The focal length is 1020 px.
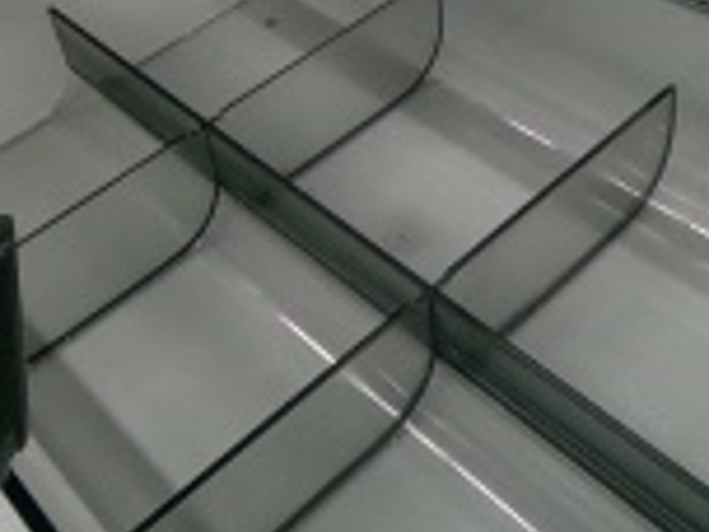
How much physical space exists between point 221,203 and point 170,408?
43 mm

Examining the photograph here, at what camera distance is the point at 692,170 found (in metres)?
0.193

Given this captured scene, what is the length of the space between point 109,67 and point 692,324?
12.7cm

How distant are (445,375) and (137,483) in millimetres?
53

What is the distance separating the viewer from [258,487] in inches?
5.97

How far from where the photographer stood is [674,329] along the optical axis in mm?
171

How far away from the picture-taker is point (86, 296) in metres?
0.195

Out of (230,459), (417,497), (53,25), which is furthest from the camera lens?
(53,25)

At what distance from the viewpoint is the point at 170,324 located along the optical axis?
0.621 feet

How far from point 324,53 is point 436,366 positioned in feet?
0.232

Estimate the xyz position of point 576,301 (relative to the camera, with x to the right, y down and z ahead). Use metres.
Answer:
(0.039, 0.006, 0.178)

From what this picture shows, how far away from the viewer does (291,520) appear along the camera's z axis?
0.526ft

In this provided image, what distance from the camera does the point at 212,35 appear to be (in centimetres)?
24.7

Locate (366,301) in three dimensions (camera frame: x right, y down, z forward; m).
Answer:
(0.002, 0.006, 0.185)

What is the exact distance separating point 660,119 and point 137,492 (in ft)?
0.357

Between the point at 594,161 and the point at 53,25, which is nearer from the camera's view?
the point at 594,161

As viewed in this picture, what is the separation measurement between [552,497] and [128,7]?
0.149m

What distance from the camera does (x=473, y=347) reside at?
6.14 inches

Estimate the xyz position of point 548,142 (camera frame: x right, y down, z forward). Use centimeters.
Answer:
(4.0, -2.5, 20.4)

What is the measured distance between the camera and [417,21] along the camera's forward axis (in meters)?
0.212

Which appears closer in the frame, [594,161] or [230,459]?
[230,459]

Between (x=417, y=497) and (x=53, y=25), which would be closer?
(x=417, y=497)

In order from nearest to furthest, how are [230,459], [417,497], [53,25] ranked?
[230,459]
[417,497]
[53,25]
